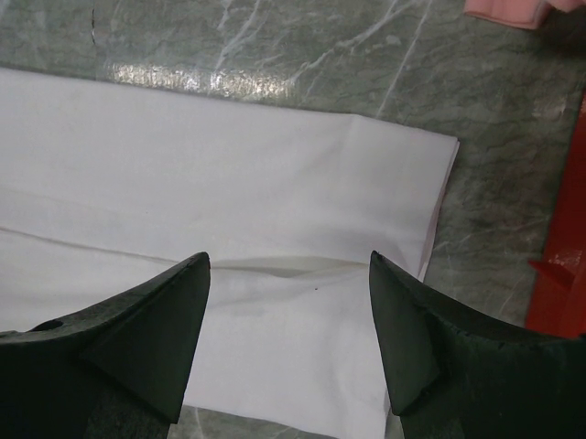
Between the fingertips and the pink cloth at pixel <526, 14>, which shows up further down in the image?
The fingertips
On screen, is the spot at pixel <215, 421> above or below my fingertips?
Below
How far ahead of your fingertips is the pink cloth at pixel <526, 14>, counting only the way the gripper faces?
135 millimeters
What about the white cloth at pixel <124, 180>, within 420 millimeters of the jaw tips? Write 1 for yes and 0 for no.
1
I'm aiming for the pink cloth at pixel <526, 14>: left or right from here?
Right
